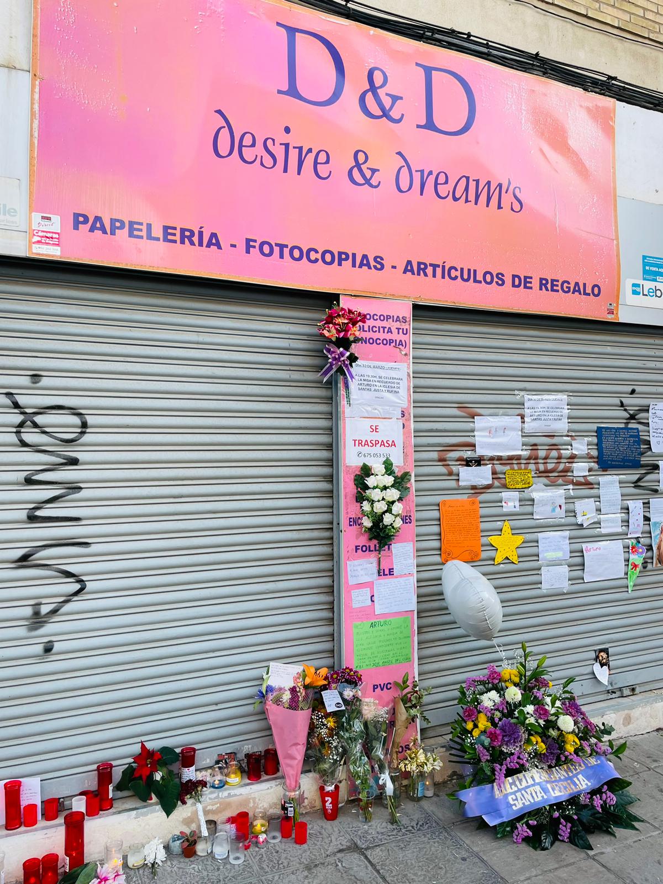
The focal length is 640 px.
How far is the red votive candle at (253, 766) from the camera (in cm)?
395.5
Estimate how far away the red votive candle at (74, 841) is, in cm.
335.2
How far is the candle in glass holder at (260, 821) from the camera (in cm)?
381.6
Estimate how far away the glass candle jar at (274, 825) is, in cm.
392.0
